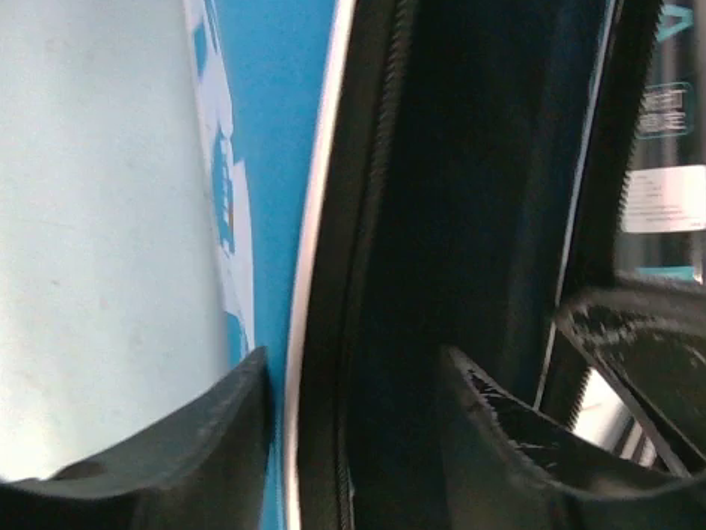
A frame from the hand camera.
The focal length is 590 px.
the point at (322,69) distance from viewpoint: 4.7 inches
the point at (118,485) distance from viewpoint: 2.6 inches
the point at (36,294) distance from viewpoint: 8.9 inches
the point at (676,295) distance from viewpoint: 5.0 inches
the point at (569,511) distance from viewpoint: 2.2 inches
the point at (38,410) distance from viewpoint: 8.9 inches
